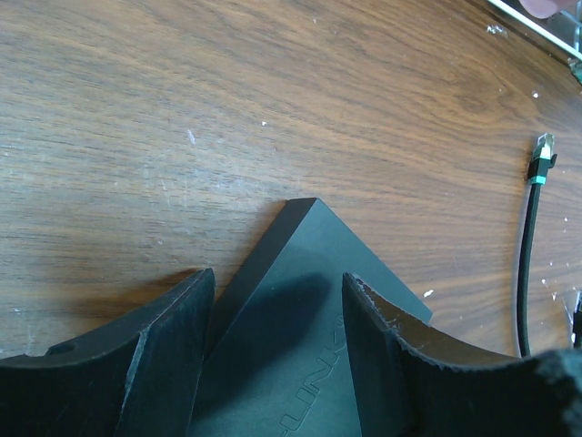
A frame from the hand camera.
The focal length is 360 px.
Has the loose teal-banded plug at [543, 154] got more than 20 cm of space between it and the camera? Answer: Yes
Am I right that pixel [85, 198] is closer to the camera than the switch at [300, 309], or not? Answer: Yes
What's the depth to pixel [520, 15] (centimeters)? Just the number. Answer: 25.1
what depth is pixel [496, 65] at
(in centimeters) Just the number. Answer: 26.5
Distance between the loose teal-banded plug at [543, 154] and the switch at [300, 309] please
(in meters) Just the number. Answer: 0.252
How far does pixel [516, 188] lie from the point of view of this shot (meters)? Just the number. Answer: 0.281
